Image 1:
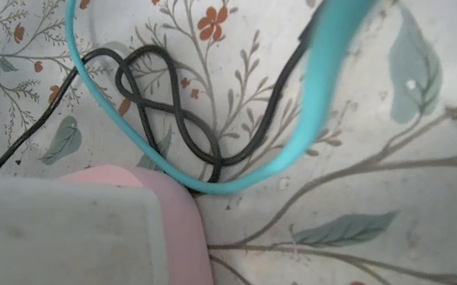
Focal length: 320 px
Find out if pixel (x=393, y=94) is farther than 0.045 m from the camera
yes
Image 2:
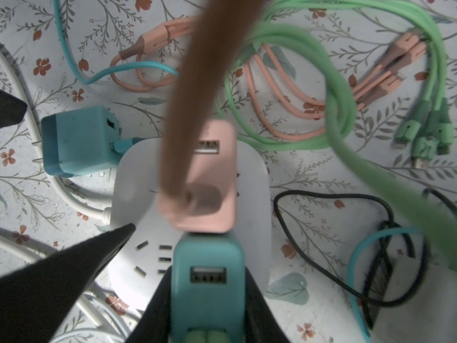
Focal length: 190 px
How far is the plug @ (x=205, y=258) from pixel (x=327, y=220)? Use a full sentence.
The Euclidean distance from the plug @ (x=205, y=258) to pixel (x=327, y=220) measures 0.112 m.
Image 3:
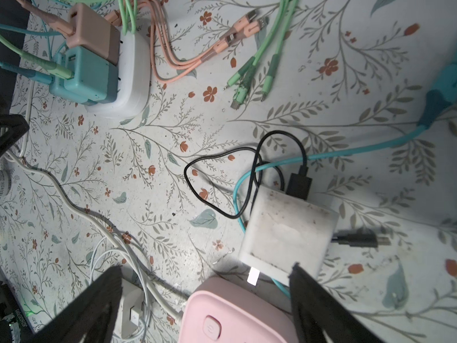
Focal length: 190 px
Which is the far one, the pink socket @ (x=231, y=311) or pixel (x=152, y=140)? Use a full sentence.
Of the pink socket @ (x=231, y=311) and pixel (x=152, y=140), the more remote from the camera is pixel (x=152, y=140).
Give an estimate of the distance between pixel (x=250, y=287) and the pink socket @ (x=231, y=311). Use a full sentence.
Between pixel (x=250, y=287) and the pink socket @ (x=231, y=311), the distance is 0.032 m.
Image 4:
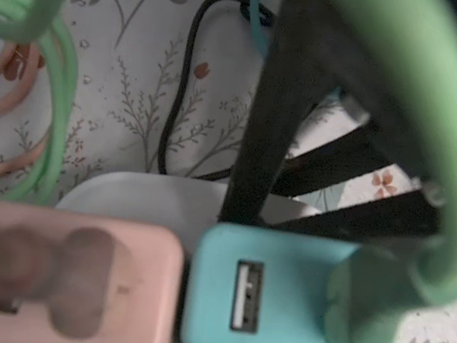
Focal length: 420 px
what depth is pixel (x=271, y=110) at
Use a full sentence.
The photo places pixel (x=271, y=110) at a depth of 0.079 m.
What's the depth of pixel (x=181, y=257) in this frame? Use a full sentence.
The depth at pixel (x=181, y=257) is 0.071 m.
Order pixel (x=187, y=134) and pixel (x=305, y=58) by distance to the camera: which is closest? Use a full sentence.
Out of pixel (x=187, y=134) and pixel (x=305, y=58), closest to the camera is pixel (x=305, y=58).
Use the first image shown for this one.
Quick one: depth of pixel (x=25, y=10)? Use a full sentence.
From the lens, pixel (x=25, y=10) is about 0.190 m away.
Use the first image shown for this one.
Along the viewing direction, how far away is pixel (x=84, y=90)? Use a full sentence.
Relative to the camera, pixel (x=84, y=90) sits at a depth of 0.157 m.
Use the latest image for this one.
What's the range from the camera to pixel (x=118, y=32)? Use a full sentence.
The range from the camera to pixel (x=118, y=32) is 0.181 m.
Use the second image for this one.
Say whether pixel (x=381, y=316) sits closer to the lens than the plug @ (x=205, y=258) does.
no
